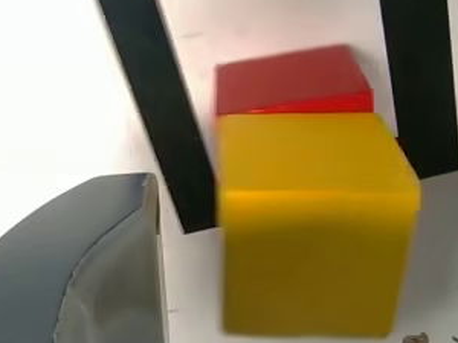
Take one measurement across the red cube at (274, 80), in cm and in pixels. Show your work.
Actual span ≈ 4.2 cm
Opposite edges: (216, 83), (367, 77)
Span in pixels = sqrt((367 - 216)^2 + (83 - 77)^2) = 151 px
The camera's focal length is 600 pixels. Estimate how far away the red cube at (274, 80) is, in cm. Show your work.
Distance = focal length * actual span / span in pixels = 600 * 4.2 / 151 = 16.7 cm
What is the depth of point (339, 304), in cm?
13.0
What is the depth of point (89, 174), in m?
0.214
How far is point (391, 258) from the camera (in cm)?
12.2
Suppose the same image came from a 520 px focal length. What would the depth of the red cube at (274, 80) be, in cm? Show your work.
Distance = focal length * actual span / span in pixels = 520 * 4.2 / 151 = 14.5 cm
